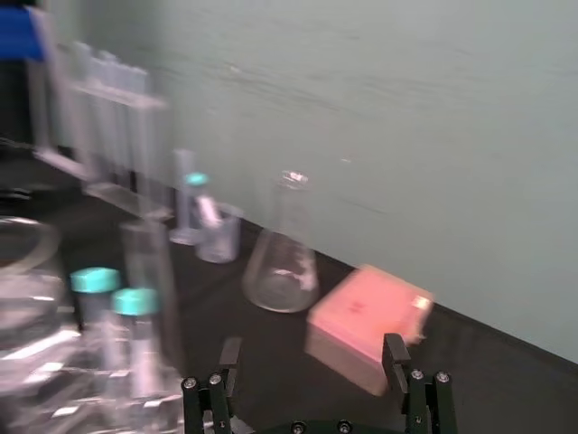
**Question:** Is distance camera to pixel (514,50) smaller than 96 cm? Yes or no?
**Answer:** yes

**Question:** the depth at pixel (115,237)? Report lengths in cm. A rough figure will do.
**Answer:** 45

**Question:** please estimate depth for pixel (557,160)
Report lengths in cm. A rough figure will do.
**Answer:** 54

